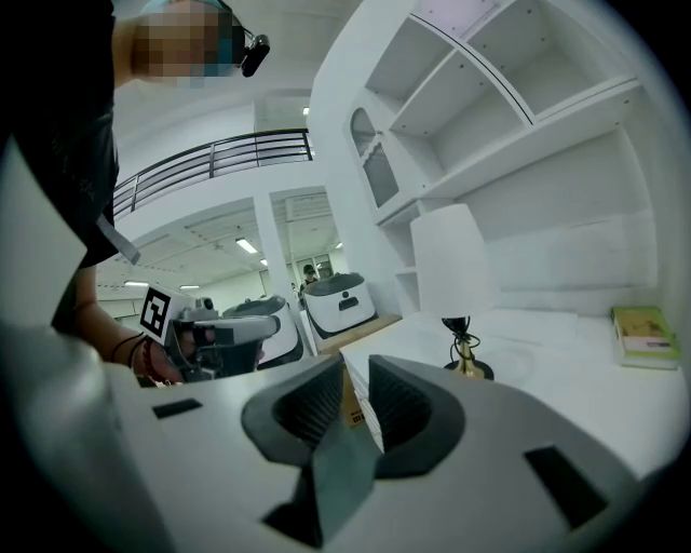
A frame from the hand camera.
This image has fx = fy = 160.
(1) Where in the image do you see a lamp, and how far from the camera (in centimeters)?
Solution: 451,266, 22.3 cm
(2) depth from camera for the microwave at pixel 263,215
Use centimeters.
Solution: No microwave in view, so I can't say.
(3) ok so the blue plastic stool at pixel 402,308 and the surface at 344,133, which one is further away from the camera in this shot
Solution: I can't see the blue plastic stool here.
